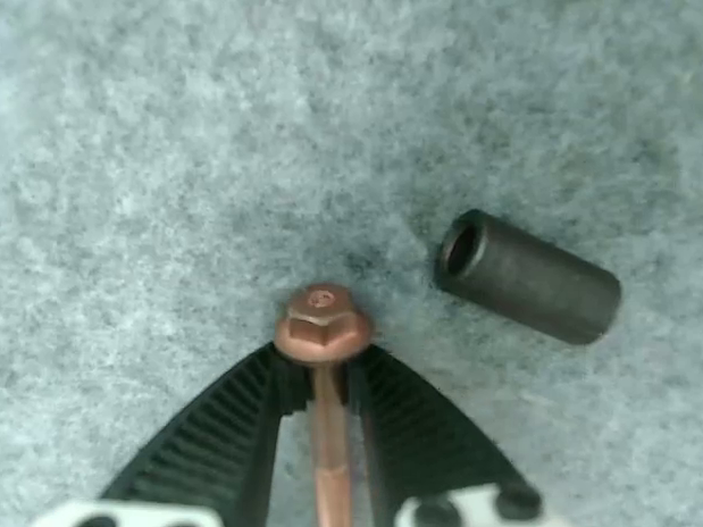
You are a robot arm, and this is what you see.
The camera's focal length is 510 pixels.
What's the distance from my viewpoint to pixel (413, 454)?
8.7 cm
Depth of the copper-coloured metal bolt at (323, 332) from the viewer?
10.6 cm
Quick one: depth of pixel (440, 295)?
11.6 cm
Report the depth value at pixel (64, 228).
10.6 cm
